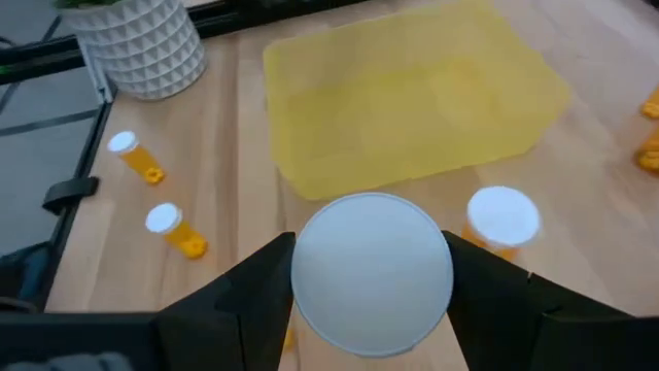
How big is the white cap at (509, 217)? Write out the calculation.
Physical span ≈ 4.5 cm
Endpoints: (467, 217), (540, 217)
Apparent span = 540 - 467 = 73 px
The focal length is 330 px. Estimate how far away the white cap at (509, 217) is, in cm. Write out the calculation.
Depth = focal length · physical span / apparent span = 330 · 4.5 / 73 = 20.3 cm
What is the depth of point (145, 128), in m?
0.425
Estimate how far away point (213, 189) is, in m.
0.352
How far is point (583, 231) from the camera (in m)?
0.271
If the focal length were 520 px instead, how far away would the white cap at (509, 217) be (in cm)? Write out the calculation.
Depth = focal length · physical span / apparent span = 520 · 4.5 / 73 = 32.1 cm
